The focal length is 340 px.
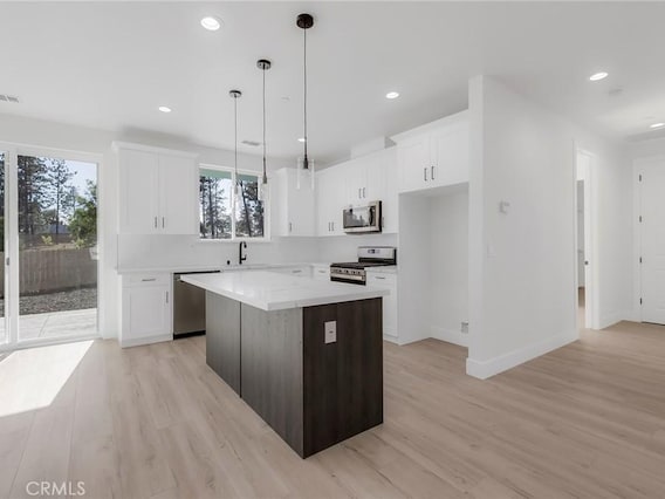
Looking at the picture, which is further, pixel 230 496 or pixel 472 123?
pixel 472 123

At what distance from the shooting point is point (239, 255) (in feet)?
18.1

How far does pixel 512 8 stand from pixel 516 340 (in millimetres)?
2931

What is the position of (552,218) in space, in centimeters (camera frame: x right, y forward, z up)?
(253, 402, 36)

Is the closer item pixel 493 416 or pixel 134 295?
pixel 493 416

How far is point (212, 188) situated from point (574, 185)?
16.8ft

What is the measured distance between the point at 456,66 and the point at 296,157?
11.4 ft

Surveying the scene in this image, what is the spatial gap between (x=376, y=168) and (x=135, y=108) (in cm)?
307

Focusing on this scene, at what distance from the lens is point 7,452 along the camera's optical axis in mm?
1965

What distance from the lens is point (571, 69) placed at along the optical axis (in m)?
3.08

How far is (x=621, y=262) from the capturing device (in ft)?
17.7

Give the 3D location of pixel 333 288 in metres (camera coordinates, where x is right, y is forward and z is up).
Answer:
(0.00, 2.32, -0.27)

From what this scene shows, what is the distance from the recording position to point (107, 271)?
4.40 m

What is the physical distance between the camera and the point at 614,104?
3.89 meters

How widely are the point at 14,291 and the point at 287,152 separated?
4136 mm

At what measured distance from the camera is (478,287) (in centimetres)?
319

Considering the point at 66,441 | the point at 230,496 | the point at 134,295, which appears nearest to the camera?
the point at 230,496

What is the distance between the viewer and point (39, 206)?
4126 millimetres

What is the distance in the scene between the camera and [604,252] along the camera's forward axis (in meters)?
5.04

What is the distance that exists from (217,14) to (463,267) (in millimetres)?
3620

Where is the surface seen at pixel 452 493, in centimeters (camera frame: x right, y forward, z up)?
(60, 172, -122)

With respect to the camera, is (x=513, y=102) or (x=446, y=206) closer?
(x=513, y=102)

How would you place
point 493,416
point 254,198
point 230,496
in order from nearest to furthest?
1. point 230,496
2. point 493,416
3. point 254,198
